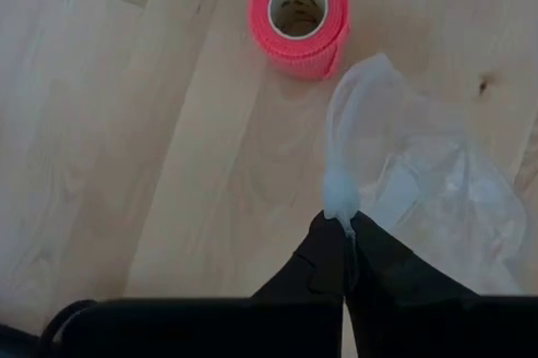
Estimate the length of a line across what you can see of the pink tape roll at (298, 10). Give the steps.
Physical span ≈ 5.1 cm
Opposite edges: (249, 22), (348, 22)
Span in the image = 348 − 249 = 99 px
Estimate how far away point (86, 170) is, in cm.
22.8
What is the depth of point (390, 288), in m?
0.06
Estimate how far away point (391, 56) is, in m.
0.23
